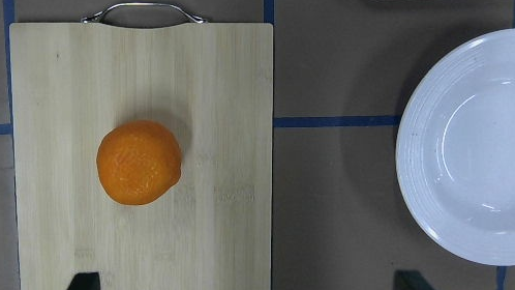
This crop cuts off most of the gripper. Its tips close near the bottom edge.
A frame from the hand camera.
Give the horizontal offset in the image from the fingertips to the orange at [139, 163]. left 6.7 cm
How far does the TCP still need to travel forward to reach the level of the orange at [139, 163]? about 22.9 cm
